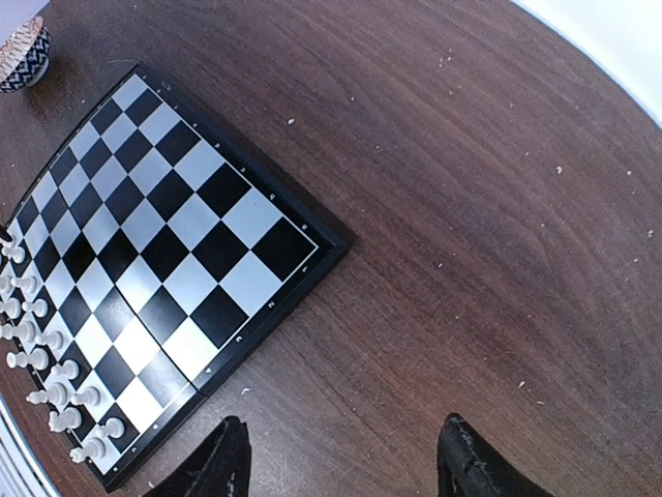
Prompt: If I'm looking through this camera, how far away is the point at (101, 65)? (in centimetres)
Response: Its depth is about 30.6 centimetres.

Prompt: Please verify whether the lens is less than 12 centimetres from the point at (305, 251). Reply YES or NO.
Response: NO

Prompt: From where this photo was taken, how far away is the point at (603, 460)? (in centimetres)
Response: 19.2 centimetres, roughly.

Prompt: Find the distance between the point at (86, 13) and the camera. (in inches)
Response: Looks like 13.4 inches.

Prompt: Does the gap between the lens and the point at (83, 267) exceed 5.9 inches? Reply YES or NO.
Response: YES

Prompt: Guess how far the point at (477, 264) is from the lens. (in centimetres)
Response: Approximately 23.5 centimetres.

